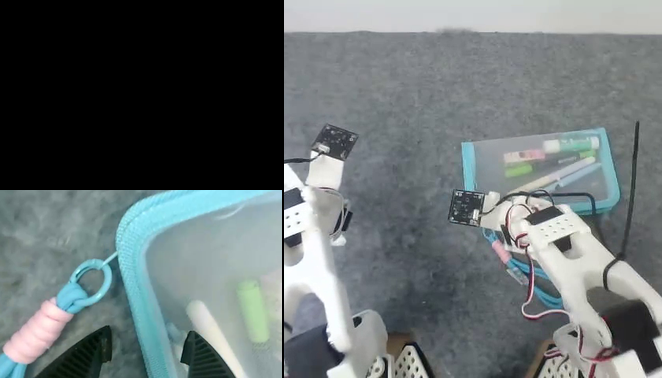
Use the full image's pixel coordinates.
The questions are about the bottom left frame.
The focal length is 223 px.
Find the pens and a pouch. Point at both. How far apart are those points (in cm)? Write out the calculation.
Pens: pixel (253, 310), depth ≈ 13.3 cm
Pouch: pixel (137, 285), depth ≈ 11.1 cm
Gap in the image plane ≈ 7.1 cm
Depth gap = 13.3 − 11.1 = 2.2 cm
Total distance = √(gap in the image plane² + depth gap²) = √(7.1² + 2.2²) = 7.4 cm
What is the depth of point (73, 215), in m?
0.098
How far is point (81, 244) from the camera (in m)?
0.102
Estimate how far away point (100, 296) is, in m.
0.108
